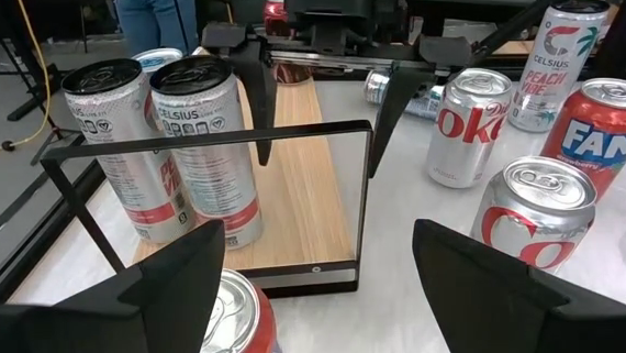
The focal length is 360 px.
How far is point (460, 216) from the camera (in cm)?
37.4
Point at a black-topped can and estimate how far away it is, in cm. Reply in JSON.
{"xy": [193, 84], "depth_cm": 21.9}
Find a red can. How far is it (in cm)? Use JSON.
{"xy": [589, 140], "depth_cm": 31.7}
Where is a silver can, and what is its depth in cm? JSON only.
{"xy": [473, 107], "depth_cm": 33.5}
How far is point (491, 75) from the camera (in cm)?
35.3
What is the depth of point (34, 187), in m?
1.83
